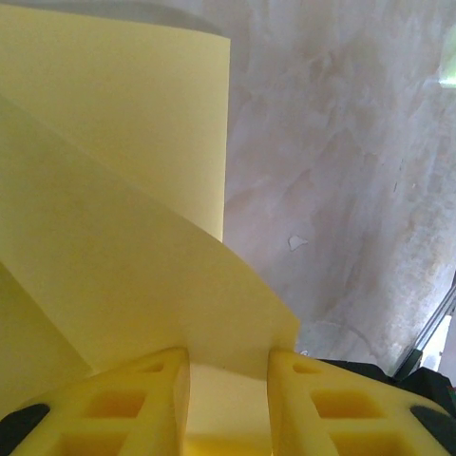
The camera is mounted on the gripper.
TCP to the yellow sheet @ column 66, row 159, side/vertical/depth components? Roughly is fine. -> Left by 31 millimetres, up by 53 millimetres, back by 0 millimetres.
